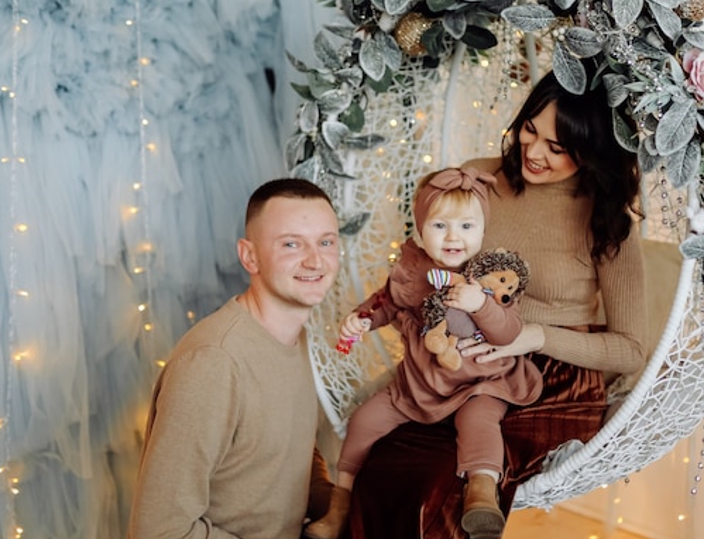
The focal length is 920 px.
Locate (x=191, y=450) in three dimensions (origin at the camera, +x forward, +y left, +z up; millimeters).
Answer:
(1632, 283, -319)

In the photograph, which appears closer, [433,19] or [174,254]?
[433,19]

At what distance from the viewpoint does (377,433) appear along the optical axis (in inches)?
78.2

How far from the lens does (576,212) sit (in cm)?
209

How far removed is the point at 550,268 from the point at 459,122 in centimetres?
65

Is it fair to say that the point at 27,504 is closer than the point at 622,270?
No

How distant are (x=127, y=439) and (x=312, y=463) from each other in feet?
2.53

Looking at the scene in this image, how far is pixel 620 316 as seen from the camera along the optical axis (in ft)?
6.55

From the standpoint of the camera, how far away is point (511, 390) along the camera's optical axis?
194 centimetres

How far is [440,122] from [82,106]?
96 centimetres

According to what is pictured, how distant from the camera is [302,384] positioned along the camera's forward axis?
1892 millimetres

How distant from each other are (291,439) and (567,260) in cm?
74

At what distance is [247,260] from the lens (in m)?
1.84

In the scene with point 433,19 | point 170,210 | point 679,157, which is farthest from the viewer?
point 170,210

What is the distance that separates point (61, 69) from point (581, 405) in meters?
1.55

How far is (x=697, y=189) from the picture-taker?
1.74 m

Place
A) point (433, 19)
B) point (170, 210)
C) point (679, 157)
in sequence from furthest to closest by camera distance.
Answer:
1. point (170, 210)
2. point (433, 19)
3. point (679, 157)

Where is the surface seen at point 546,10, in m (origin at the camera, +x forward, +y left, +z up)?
(1.84, -0.39, 0.52)

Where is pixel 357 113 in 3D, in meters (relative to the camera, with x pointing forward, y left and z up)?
(2.20, -0.01, 0.37)

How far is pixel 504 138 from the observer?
7.33 feet

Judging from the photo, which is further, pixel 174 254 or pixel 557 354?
pixel 174 254

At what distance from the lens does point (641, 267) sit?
6.58ft

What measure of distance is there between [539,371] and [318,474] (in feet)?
1.79
